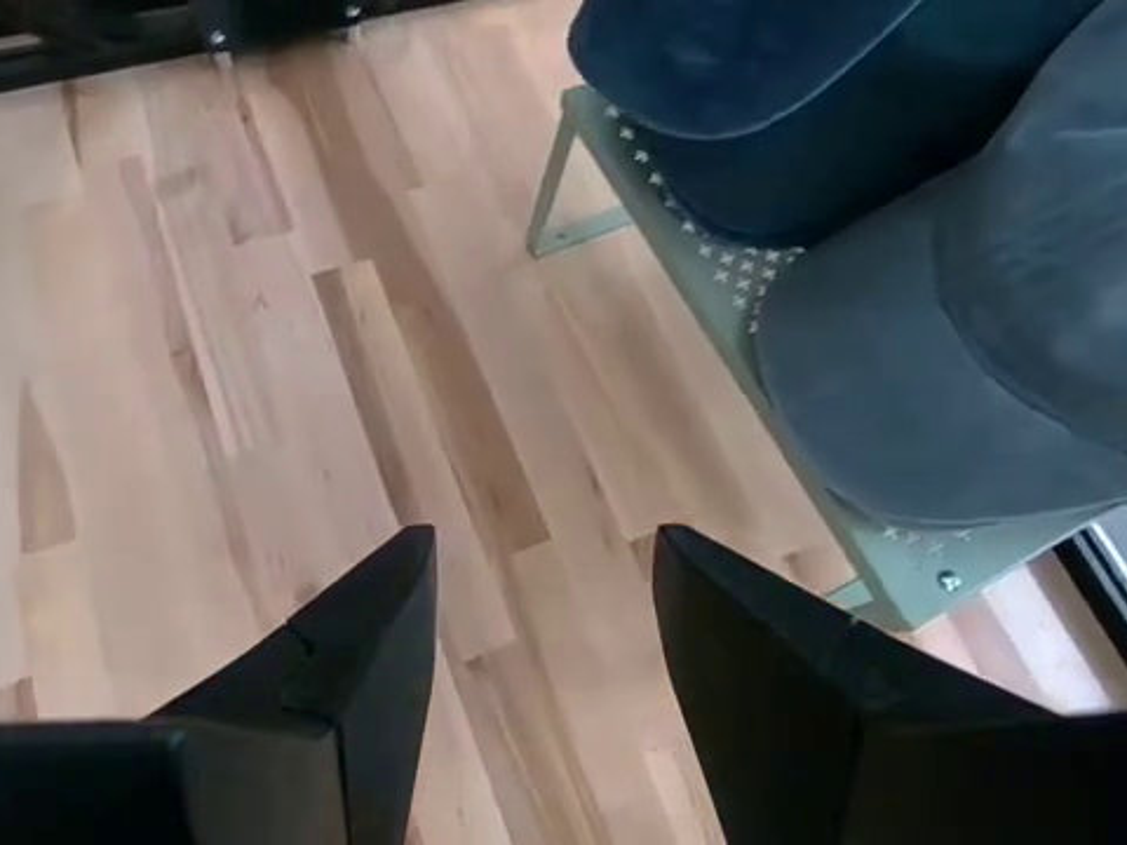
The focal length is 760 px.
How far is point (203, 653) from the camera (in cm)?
43.6
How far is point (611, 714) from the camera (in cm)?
44.7
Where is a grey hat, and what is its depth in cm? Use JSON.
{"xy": [989, 339], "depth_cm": 28.6}
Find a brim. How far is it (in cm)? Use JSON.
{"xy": [921, 442], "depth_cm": 30.7}
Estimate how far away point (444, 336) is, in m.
0.527
